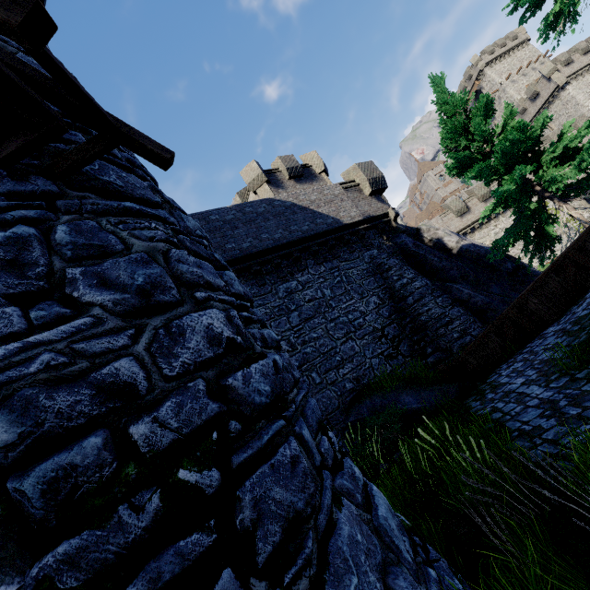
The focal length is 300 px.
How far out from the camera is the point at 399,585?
2.27 meters

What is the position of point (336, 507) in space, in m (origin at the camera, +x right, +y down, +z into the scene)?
(0.34, 1.73, 2.41)

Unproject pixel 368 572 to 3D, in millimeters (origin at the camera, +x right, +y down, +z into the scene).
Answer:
(487, 1841, 1961)

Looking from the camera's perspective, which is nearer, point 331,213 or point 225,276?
point 225,276

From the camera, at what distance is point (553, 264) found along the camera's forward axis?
10.2 meters

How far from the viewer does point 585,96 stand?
4075 cm

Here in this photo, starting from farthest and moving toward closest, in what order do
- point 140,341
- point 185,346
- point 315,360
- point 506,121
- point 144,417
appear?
point 506,121 > point 315,360 > point 185,346 > point 140,341 > point 144,417

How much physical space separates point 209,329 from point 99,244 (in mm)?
1148

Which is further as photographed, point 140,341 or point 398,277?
point 398,277

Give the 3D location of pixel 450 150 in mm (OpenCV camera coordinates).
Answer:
(7203, -6690, 13680)

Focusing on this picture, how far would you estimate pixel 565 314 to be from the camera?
9.05 metres

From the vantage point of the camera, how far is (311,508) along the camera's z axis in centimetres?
198

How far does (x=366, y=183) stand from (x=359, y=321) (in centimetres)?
774

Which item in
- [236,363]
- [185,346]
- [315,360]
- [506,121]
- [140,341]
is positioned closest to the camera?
[140,341]

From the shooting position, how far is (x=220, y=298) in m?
2.78

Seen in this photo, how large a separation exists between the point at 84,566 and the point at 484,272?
16699 millimetres

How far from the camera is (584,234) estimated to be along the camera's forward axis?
10273mm

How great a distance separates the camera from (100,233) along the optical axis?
98.4 inches

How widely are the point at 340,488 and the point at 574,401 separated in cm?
480

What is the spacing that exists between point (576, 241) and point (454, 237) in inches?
223

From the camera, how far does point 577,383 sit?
5.44 meters

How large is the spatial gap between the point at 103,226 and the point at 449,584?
4.45 meters

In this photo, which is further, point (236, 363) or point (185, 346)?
point (236, 363)
